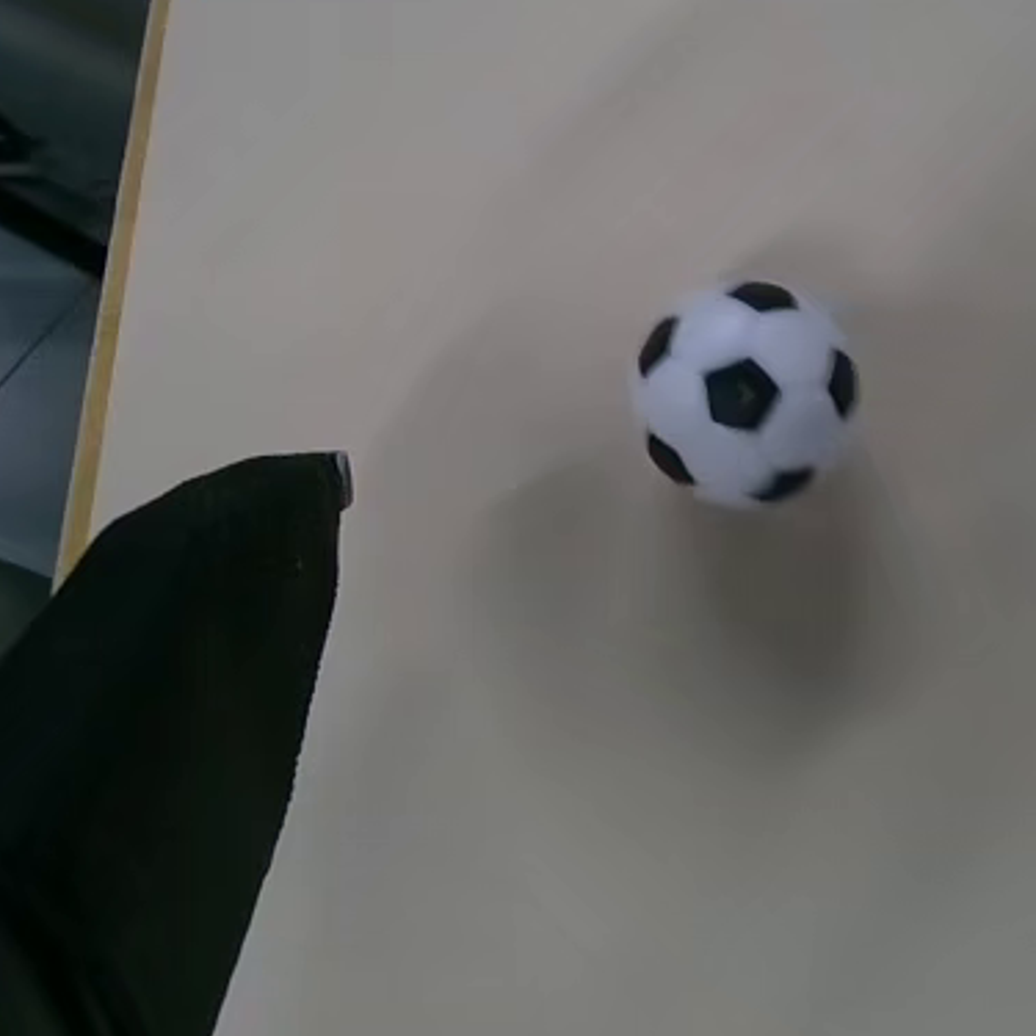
the tiny black-and-white soccer ball_width = 0.9 inches.
